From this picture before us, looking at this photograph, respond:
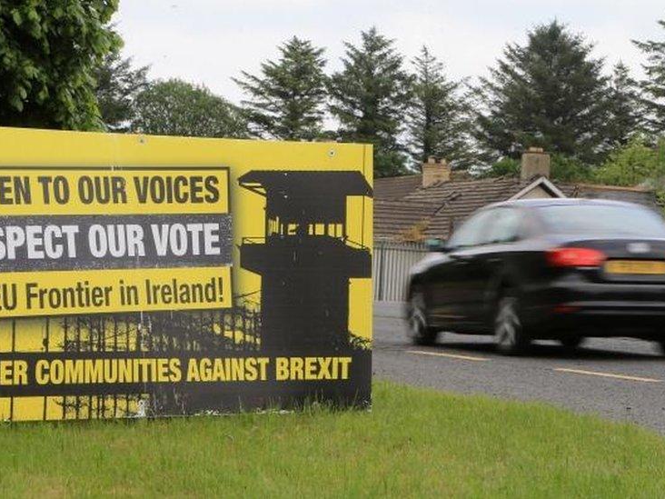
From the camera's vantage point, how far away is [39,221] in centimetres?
695

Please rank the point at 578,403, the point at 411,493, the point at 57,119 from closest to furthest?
the point at 411,493 → the point at 578,403 → the point at 57,119

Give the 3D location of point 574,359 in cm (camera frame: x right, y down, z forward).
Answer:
(234, 106, 1298)

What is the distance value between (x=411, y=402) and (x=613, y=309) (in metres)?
4.68

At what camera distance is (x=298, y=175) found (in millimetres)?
7394

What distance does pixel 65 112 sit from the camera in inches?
573

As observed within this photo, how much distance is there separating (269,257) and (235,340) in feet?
1.60

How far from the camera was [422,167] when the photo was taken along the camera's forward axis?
68.6 metres

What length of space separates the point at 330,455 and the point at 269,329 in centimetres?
137

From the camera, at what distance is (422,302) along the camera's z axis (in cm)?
1510

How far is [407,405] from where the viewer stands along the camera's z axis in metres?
7.97

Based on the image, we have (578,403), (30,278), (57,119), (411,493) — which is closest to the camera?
(411,493)

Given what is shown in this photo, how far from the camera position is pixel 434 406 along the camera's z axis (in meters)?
7.93

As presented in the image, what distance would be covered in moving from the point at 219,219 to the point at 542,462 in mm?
2313

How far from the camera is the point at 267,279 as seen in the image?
7346mm

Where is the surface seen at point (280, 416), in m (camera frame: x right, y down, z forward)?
(-0.28, 0.89, 7.17)

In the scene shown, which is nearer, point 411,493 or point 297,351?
point 411,493

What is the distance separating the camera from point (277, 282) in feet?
24.1

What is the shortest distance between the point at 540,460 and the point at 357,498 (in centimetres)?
124

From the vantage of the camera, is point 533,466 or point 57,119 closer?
point 533,466

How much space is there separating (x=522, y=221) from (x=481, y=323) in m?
1.22

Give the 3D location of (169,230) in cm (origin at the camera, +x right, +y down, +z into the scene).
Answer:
(-87, -10, 718)

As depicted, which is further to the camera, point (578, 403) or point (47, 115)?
point (47, 115)
